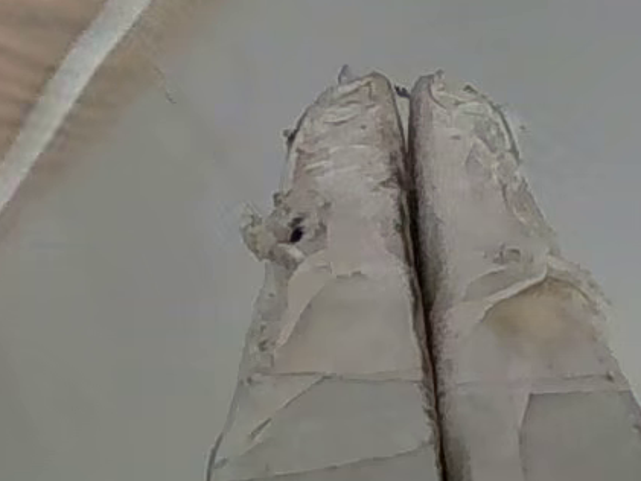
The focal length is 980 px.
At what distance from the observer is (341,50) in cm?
61.5

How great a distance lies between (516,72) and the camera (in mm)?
557

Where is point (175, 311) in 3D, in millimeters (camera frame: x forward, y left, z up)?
(635, 93, -45)

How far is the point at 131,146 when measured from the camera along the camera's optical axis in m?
0.683

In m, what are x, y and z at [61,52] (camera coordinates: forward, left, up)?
(0.641, 0.172, 0.125)

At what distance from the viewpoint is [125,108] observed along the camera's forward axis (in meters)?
0.698

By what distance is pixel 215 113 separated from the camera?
0.653m

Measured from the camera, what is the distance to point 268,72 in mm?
640

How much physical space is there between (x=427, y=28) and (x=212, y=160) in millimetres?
166

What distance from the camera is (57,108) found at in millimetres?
669

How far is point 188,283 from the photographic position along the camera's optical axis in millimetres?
634

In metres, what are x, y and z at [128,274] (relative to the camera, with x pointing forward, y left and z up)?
(0.658, 0.129, -0.022)

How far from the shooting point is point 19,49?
62.5 cm
